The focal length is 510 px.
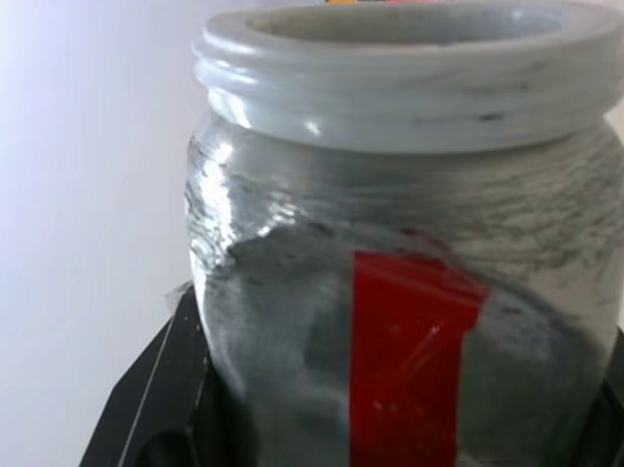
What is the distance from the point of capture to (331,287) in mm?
55

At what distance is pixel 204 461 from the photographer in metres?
0.06

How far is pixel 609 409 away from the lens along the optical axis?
0.06 metres

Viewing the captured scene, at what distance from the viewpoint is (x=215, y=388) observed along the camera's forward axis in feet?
0.21

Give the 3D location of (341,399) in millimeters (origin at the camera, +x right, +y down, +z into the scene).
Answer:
(3, 19, 57)

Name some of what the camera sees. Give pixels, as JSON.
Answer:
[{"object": "jar", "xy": [419, 311]}]

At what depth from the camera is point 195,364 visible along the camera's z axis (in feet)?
0.21

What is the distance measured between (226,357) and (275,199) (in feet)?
0.07

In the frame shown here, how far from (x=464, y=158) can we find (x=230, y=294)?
0.099 ft

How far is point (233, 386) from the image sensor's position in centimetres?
6.2

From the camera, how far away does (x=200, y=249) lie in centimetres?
6.2

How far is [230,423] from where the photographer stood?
6.6 centimetres

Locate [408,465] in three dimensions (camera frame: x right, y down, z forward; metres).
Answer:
(0.011, 0.027, 0.059)

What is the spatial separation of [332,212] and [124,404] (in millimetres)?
35
